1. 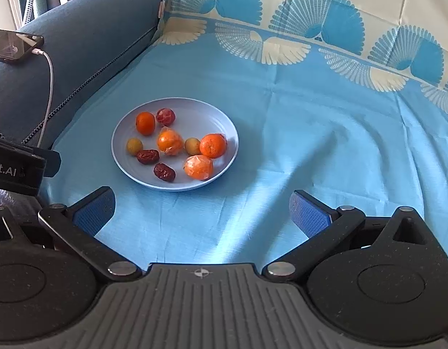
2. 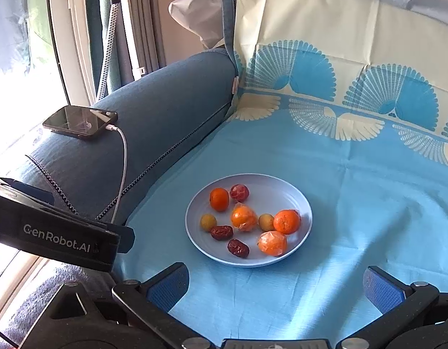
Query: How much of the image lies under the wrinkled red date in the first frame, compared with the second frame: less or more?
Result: More
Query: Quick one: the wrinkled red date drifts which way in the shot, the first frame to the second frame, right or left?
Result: Right
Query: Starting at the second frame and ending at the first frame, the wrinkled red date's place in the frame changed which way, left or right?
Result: Left
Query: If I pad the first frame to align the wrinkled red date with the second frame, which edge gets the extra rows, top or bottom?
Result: Top
